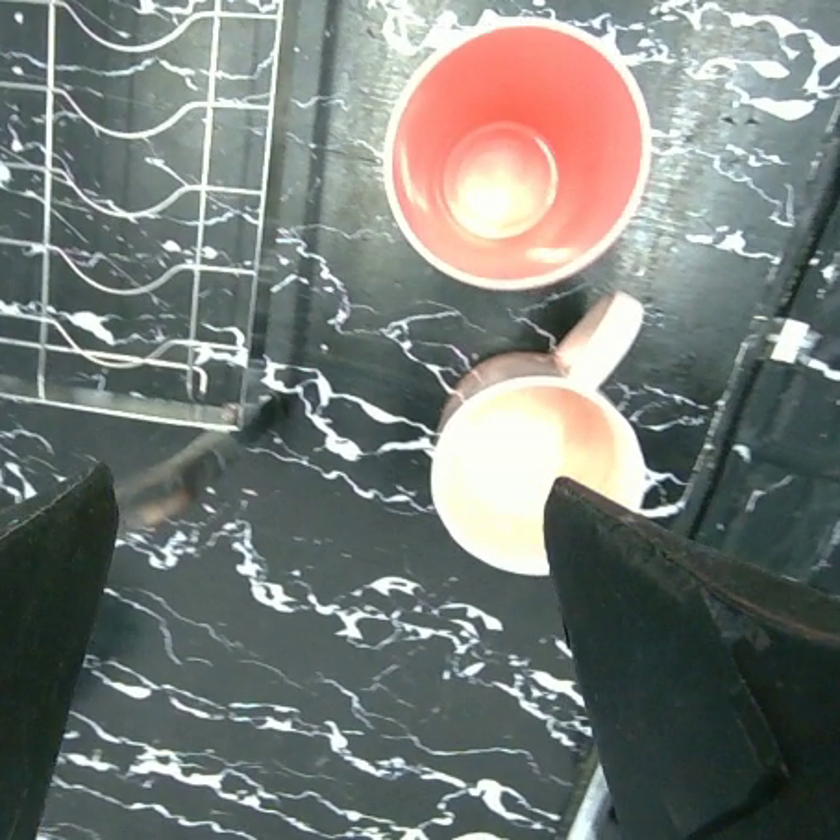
From the fingertips, the distance to the salmon-red tumbler comes to 27.1cm.
In the pointing direction, the distance still to close between the jaws and the tan cup is 16.1cm.
